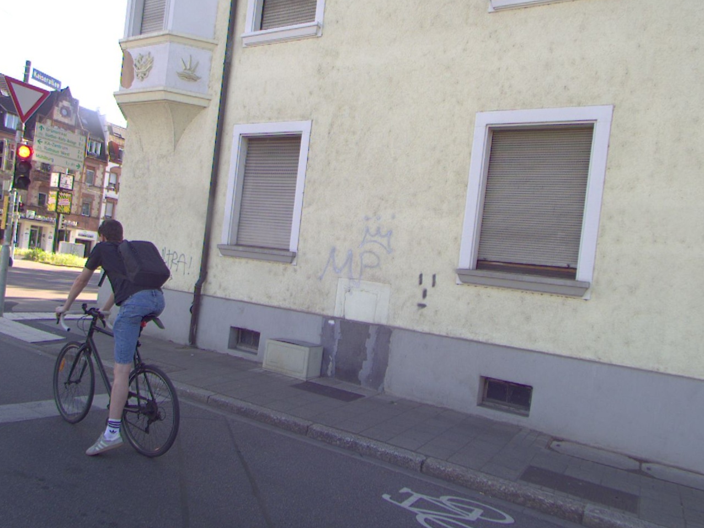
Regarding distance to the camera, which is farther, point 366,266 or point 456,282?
point 366,266

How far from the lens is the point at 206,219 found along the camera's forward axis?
9.02 metres

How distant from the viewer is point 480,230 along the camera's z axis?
6.95 metres

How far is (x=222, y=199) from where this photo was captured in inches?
351

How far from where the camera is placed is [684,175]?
19.3 feet

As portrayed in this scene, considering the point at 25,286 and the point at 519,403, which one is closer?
the point at 519,403

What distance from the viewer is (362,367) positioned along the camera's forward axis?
7.36 meters

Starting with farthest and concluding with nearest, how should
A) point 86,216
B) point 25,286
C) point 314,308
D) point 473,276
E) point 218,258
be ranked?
point 86,216 → point 25,286 → point 218,258 → point 314,308 → point 473,276

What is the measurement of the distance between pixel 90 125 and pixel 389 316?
6977 centimetres

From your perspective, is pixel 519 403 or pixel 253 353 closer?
pixel 253 353

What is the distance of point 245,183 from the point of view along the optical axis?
8894 mm

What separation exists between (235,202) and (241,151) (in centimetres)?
82

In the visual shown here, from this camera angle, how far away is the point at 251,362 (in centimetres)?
822

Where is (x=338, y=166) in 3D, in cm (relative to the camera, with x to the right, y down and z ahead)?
(-20, -134, 785)

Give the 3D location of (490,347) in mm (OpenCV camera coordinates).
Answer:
(1661, 961, 6581)

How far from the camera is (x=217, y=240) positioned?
8.92 metres

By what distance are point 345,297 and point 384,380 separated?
1270 millimetres

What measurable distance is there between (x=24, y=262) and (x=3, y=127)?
33.3 m

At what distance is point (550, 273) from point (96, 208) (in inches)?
2651

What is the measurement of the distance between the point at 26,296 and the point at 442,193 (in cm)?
1252

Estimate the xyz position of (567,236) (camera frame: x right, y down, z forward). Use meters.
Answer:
(2.51, -0.30, 6.50)

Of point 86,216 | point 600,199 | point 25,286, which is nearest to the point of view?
point 600,199

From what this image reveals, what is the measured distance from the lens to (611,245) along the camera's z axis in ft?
20.1
